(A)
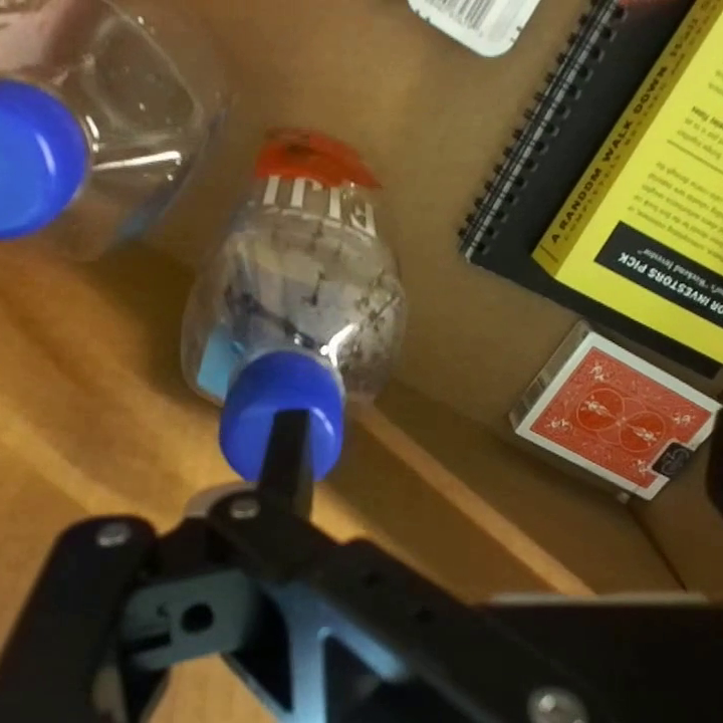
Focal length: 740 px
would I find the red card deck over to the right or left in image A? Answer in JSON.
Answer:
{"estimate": "right"}
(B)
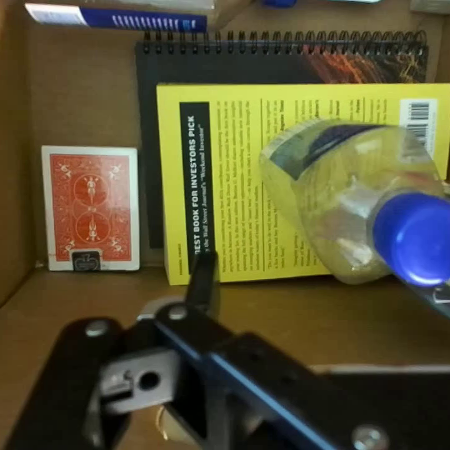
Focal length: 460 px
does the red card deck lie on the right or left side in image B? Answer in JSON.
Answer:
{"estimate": "left"}
